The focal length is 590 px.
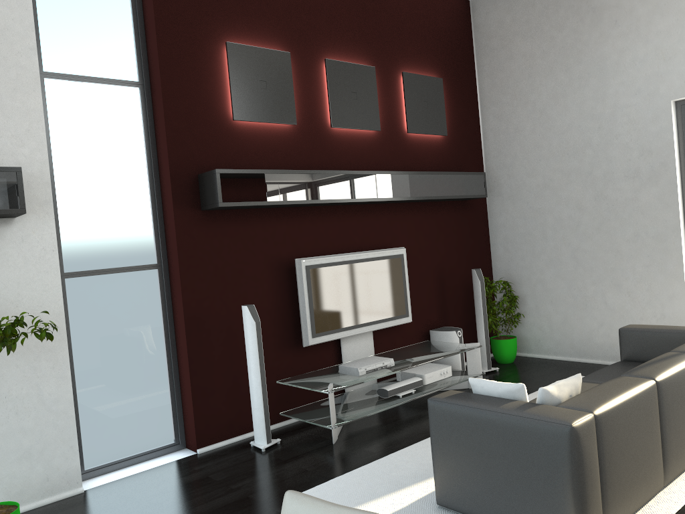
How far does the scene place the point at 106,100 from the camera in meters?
4.70

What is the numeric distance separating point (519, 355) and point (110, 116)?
5367 millimetres

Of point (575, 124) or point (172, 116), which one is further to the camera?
point (575, 124)

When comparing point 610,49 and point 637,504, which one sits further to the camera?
point 610,49

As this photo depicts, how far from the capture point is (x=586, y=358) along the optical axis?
6.73 metres

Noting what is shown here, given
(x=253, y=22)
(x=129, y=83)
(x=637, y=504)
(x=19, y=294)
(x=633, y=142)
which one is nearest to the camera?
(x=637, y=504)

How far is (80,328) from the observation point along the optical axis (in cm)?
450

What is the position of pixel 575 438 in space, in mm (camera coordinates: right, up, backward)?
(1101, -858, -2803)

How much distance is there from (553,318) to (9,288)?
5.63 m

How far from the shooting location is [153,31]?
4792mm

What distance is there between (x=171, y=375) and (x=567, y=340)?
4479 mm

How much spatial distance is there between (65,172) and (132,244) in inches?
29.1

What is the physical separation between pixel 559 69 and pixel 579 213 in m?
1.64

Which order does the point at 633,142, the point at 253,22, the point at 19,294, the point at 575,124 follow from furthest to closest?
1. the point at 575,124
2. the point at 633,142
3. the point at 253,22
4. the point at 19,294

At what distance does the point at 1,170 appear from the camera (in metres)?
3.74

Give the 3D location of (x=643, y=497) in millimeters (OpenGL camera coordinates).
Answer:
(1645, -1313, -3239)

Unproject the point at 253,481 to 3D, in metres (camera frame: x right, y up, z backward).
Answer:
(-0.63, -1.57, -4.15)

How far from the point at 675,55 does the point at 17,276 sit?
6.10m

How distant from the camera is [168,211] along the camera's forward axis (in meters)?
4.86

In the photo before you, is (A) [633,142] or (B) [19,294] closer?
(B) [19,294]

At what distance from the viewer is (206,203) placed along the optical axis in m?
4.88

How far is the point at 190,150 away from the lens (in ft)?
16.1

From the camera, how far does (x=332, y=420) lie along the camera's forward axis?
188 inches
